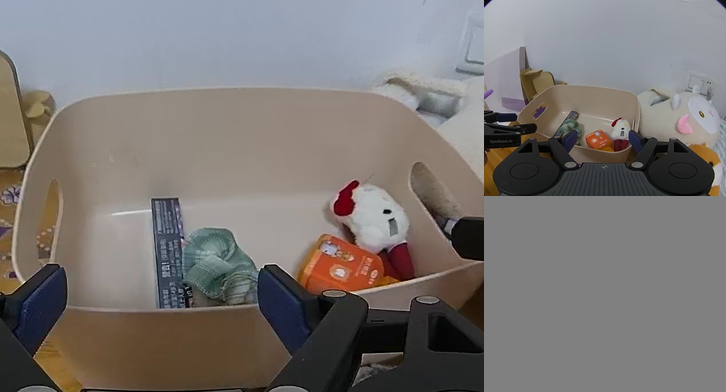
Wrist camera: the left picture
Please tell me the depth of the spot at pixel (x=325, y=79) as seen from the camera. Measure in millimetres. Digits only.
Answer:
511
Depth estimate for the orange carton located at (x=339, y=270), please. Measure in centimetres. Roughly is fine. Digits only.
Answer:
31
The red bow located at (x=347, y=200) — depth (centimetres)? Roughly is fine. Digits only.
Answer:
37
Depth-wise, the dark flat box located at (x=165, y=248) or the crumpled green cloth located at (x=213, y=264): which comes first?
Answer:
crumpled green cloth
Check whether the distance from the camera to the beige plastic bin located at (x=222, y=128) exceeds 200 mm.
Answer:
yes
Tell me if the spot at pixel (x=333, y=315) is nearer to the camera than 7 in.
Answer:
yes
